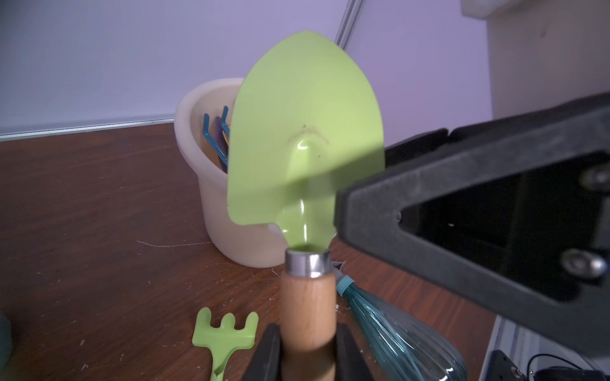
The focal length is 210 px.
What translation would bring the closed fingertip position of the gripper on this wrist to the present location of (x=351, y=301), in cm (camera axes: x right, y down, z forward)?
(7.2, 9.0, 23.7)

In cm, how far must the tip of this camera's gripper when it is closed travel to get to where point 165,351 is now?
24.1

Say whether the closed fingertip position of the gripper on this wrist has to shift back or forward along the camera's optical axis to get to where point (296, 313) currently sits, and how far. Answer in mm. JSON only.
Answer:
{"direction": "back", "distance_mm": 19}

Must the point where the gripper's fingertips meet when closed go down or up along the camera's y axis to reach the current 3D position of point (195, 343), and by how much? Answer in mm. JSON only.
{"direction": "down", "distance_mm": 103}

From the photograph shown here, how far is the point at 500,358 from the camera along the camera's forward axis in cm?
38.1

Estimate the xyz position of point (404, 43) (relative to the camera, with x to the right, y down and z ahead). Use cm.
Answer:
(25.1, -38.2, 54.2)

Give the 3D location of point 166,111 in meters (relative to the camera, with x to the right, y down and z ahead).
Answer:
(-0.303, -0.191, 0.468)

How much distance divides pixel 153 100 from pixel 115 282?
1.180ft

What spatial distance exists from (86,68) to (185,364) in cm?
45.9

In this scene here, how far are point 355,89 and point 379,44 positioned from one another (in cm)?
64.4

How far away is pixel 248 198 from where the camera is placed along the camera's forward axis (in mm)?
91

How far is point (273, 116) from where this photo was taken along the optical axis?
88mm

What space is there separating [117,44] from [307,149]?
481mm

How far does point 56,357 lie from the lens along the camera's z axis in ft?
0.698

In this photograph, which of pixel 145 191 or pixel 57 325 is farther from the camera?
pixel 145 191

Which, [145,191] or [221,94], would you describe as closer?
[221,94]

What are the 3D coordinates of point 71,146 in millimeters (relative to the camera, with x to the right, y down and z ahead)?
(-381, -90, 349)

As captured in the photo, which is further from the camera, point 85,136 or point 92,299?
point 85,136

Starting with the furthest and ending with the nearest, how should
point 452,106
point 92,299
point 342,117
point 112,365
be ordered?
point 452,106 → point 92,299 → point 112,365 → point 342,117

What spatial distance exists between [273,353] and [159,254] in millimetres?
296

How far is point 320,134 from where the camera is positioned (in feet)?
0.279

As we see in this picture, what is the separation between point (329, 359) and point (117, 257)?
0.325m

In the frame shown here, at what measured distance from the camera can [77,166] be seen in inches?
13.13

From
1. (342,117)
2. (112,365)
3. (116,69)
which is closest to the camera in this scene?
(342,117)

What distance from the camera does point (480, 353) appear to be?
1.262 ft

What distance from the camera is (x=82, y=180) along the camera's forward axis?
323 mm

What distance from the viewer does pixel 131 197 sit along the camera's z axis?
332 mm
